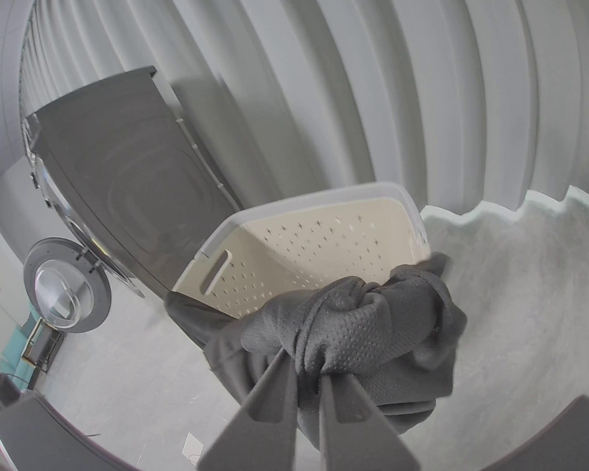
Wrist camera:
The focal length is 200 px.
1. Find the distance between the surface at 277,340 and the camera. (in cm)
9 centimetres.
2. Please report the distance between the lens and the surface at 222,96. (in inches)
Looks like 25 inches.
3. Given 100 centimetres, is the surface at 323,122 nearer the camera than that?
yes
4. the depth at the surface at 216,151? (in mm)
About 716 millimetres.
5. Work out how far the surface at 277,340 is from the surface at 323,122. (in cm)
They're about 63 centimetres apart.
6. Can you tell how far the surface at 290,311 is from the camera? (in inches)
It's roughly 3 inches from the lens.
